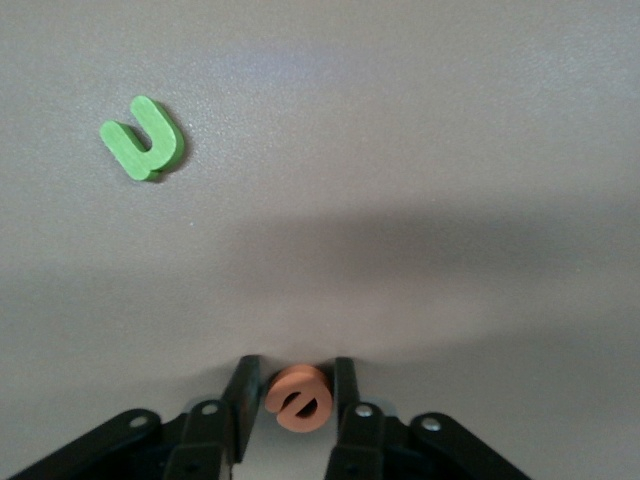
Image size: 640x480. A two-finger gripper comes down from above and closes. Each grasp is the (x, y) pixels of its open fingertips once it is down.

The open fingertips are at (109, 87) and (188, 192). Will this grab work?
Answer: Yes

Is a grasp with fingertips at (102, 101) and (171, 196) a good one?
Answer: Yes

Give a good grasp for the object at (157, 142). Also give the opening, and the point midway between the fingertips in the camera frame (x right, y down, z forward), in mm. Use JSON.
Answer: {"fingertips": [[103, 179], [196, 102]], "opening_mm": 47, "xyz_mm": [-65, -37, 144]}

